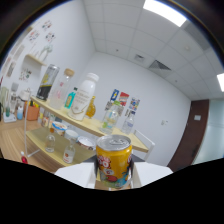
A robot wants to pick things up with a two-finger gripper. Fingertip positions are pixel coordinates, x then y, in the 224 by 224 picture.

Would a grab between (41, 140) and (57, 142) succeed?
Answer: Yes

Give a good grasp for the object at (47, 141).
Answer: [[42, 142], [57, 142]]

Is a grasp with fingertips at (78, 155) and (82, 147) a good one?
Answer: No

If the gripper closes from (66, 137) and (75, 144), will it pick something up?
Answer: No

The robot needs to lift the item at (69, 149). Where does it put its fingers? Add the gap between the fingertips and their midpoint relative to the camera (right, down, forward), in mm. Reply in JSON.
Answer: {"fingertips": [[64, 144], [77, 150]], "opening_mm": 49, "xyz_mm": [-137, 117, 249]}

